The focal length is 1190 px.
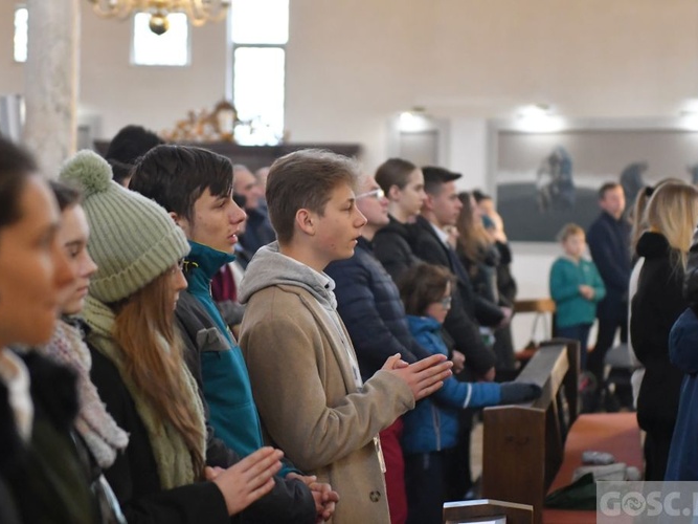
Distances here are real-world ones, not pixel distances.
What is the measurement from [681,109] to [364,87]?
167 inches

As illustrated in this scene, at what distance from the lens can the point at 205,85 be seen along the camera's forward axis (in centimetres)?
1660

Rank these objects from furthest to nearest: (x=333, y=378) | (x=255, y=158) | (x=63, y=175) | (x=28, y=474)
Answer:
(x=255, y=158)
(x=333, y=378)
(x=63, y=175)
(x=28, y=474)

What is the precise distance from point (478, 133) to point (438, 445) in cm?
1175

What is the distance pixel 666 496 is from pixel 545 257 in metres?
12.3

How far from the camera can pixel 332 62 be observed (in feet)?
54.1

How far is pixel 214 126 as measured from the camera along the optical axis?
15.3 m

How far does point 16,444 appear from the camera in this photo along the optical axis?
51.3 inches

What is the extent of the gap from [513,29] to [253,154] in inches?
157

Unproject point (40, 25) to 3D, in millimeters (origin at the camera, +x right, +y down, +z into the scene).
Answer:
(-2083, -1592, 8032)

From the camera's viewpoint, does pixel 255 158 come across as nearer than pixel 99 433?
No

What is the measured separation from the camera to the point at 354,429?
124 inches

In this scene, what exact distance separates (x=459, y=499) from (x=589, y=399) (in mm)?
4511

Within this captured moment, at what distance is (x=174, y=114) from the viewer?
16506 mm

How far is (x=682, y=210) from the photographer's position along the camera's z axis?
497cm

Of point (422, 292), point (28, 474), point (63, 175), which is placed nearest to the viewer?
point (28, 474)

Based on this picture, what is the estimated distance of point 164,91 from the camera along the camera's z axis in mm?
16613

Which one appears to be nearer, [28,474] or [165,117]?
[28,474]

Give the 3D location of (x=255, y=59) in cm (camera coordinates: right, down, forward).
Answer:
(-132, -287, 1691)

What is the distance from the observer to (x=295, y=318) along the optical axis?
3202mm

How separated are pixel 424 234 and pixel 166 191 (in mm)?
3497

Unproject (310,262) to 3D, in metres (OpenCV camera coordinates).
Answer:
(-0.11, 0.00, 3.35)
